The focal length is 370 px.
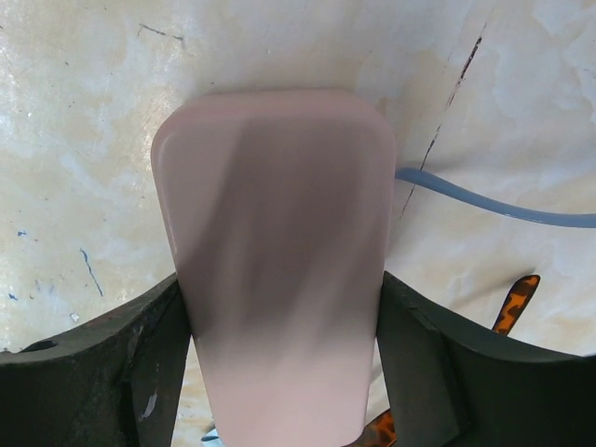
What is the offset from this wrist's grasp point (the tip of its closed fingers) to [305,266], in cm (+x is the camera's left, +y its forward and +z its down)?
(-0.6, -3.3, -0.7)

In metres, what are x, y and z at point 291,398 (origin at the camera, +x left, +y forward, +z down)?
(0.003, 0.145, 0.069)

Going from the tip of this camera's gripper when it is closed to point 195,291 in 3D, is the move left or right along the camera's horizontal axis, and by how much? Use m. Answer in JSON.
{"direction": "left", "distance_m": 0.030}

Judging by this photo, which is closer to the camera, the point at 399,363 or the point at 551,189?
the point at 399,363

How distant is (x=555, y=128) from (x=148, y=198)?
0.15 metres

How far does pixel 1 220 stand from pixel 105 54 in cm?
7.8

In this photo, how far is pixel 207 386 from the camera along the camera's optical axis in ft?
0.46

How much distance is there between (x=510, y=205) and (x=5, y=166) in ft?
0.62

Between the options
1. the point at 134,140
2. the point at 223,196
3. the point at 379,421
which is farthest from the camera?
the point at 379,421

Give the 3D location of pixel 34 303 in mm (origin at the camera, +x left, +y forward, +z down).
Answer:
(115, 158, 34)

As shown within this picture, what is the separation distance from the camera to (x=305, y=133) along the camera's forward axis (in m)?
0.10

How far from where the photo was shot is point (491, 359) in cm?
6.3

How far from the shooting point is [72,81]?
0.373 feet

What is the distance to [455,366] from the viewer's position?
0.08 meters

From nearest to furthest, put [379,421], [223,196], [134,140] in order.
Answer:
[223,196], [134,140], [379,421]

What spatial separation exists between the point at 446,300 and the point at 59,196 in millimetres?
167

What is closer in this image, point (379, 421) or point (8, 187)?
point (8, 187)

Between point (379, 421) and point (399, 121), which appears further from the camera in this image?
point (379, 421)

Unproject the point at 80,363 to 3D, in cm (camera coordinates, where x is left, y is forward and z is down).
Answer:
(3.9, 6.4, 2.4)

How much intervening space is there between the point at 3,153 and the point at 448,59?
0.500 feet

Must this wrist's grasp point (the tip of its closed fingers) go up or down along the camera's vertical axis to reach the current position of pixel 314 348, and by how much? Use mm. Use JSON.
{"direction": "down", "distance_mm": 24}

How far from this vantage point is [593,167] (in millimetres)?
137

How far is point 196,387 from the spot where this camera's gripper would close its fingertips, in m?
0.09

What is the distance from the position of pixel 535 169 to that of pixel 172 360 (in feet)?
0.48

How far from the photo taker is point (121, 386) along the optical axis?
0.262 ft

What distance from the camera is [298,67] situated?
0.12m

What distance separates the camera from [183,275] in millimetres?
116
